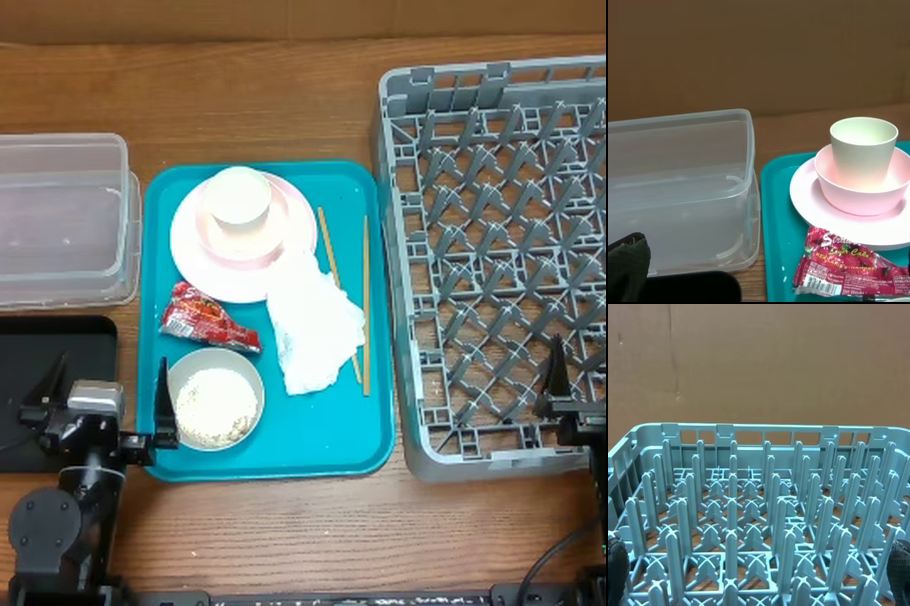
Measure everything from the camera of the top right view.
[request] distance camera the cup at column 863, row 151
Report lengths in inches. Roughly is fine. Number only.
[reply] 12
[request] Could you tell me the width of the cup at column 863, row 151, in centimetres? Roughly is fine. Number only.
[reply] 7
